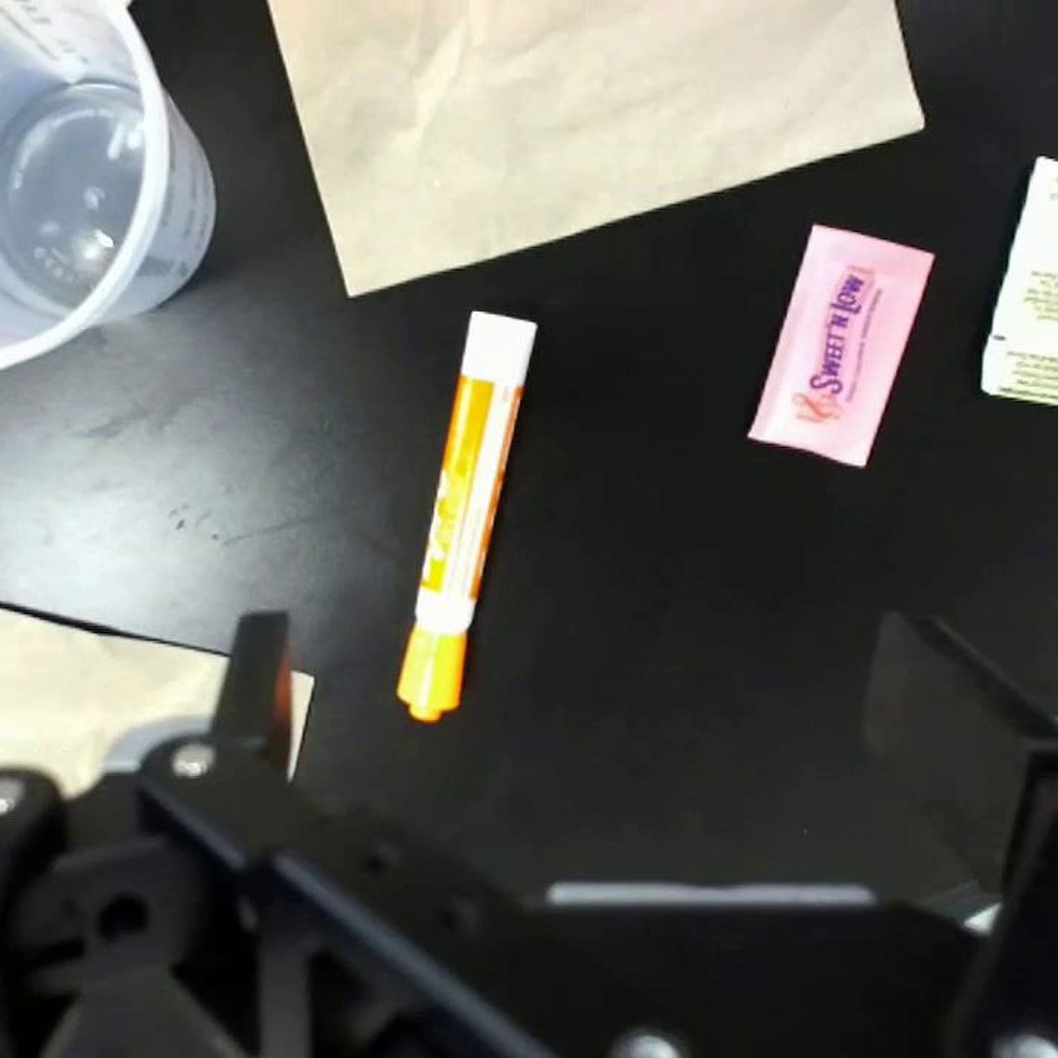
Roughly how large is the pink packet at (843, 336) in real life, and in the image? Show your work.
Real size ≈ 6.1 cm
Endpoints: (809, 450), (874, 239)
Apparent size = sqrt((874 - 809)^2 + (450 - 239)^2) = 221 px
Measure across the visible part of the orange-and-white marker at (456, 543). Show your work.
Real size ≈ 12.2 cm
Endpoints: (420, 720), (504, 317)
Apparent size = sqrt((504 - 420)^2 + (720 - 317)^2) = 412 px
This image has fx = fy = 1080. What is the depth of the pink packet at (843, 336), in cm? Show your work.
Depth = focal length * real size / apparent size = 1080 * 6.1 / 221 = 29.8 cm
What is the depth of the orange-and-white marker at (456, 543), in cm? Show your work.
Depth = focal length * real size / apparent size = 1080 * 12.2 / 412 = 32.0 cm
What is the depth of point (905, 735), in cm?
14.9
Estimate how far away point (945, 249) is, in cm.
30.3
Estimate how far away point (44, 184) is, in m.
0.309
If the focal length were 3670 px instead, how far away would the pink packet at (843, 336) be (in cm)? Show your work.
Depth = focal length * real size / apparent size = 3670 * 6.1 / 221 = 101.3 cm
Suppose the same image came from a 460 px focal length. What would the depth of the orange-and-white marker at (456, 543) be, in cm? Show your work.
Depth = focal length * real size / apparent size = 460 * 12.2 / 412 = 13.6 cm
